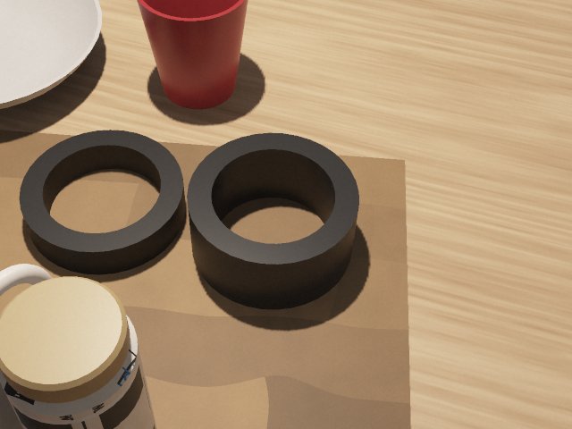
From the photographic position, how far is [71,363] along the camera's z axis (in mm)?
341

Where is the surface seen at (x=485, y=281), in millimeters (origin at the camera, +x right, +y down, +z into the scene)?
(128, 43, 526)

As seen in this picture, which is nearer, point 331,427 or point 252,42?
point 331,427

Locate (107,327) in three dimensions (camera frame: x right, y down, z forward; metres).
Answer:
(-0.076, 0.048, 0.353)

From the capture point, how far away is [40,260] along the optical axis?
1.726 ft

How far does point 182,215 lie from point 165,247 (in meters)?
0.03

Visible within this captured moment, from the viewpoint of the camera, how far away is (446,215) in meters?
0.56

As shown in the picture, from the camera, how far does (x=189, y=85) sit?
1.952 feet

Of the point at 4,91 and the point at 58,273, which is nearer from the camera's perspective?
the point at 58,273

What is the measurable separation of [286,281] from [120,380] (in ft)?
0.49

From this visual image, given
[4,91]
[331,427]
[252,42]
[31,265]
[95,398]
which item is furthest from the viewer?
[252,42]

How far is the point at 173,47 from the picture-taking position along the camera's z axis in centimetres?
56.4

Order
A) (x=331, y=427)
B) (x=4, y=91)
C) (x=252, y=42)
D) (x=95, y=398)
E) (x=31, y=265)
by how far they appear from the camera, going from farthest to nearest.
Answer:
(x=252, y=42) → (x=4, y=91) → (x=331, y=427) → (x=31, y=265) → (x=95, y=398)

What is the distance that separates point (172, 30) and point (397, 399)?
11.02 inches

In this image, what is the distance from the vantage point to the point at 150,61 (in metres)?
0.65

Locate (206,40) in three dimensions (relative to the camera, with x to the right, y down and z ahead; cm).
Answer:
(-5.4, -11.8, 55.8)

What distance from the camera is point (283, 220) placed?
21.75 inches

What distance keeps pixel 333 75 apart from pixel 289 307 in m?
0.22

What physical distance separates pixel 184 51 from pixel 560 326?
12.02 inches

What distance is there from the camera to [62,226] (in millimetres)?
514

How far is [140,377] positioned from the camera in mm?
380

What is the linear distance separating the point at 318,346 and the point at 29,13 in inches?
14.93

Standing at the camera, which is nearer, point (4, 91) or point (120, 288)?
point (120, 288)
